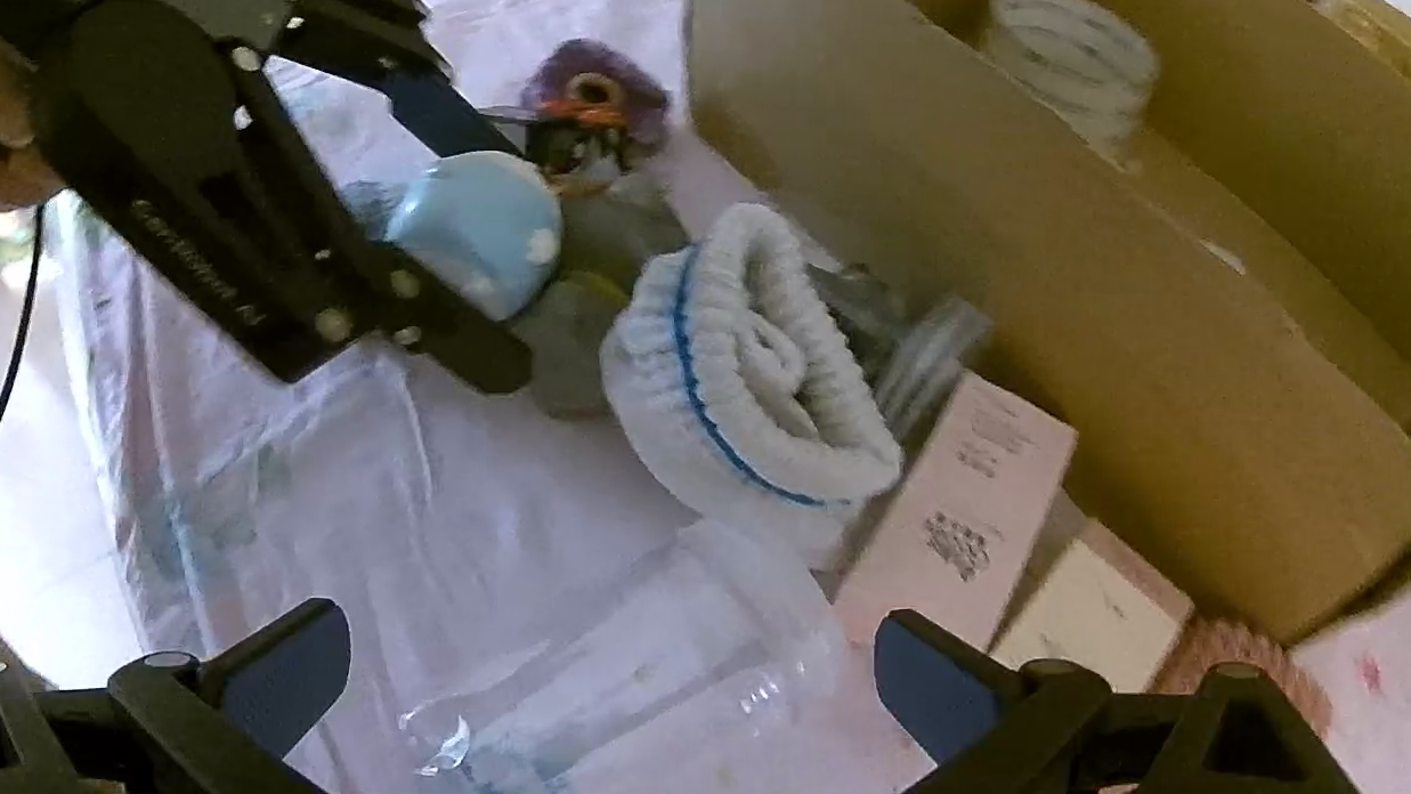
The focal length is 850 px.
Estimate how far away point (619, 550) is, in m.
0.231
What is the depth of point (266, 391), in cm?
26.4
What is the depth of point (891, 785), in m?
0.189
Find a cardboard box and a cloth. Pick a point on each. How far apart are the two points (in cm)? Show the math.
Cardboard box: pixel (1286, 429), depth: about 14.6 cm
Cloth: pixel (735, 388), depth: about 16.9 cm
Gap across the image: about 12.6 cm
Depth gap = 16.9 - 14.6 = 2.3 cm
Total distance = sqrt(gap across the image^2 + depth gap^2) = sqrt(12.6^2 + 2.3^2) = 12.8 cm
